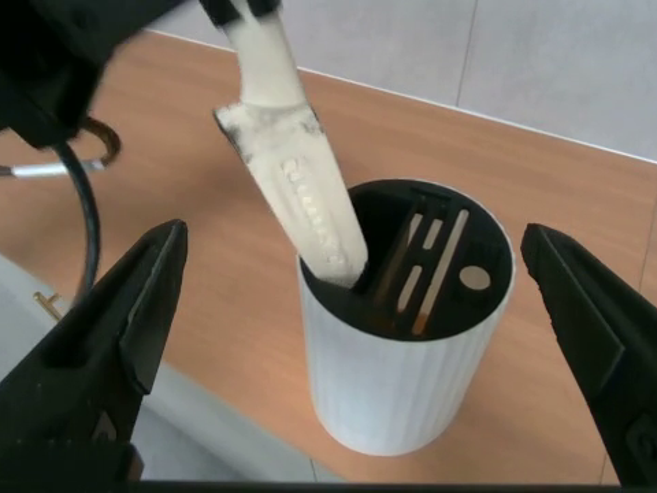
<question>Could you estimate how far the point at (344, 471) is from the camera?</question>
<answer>39.8 centimetres.</answer>
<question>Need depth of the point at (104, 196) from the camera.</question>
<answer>68.5 centimetres.</answer>
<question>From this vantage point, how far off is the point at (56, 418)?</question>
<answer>6.8 centimetres.</answer>
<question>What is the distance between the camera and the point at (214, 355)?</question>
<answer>48.8 centimetres.</answer>
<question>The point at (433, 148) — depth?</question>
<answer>73.3 centimetres.</answer>
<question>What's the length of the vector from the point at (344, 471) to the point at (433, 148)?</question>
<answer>51.7 centimetres.</answer>
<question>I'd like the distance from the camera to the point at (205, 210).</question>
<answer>65.7 centimetres.</answer>
